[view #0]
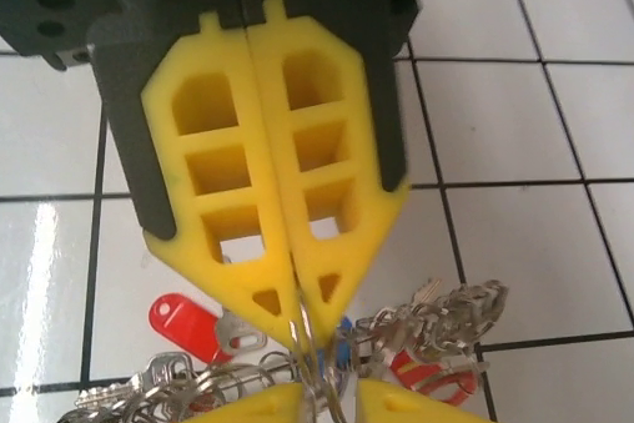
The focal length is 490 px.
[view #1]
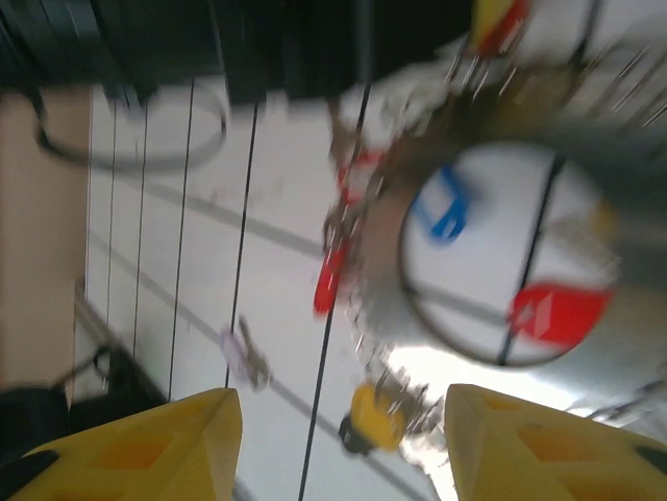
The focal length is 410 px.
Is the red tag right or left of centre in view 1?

Right

